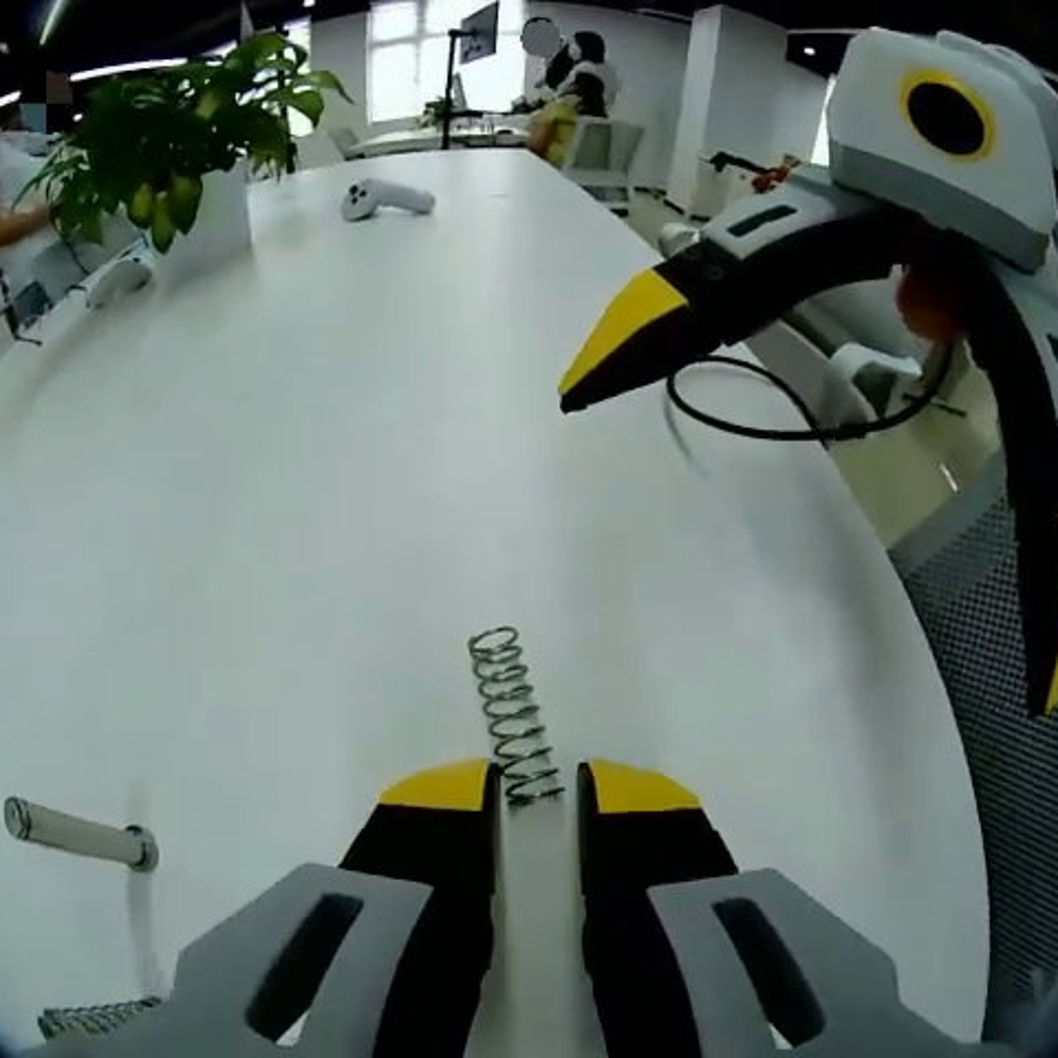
The camera sees the spring @ (512, 713) at a depth of 13 centimetres.
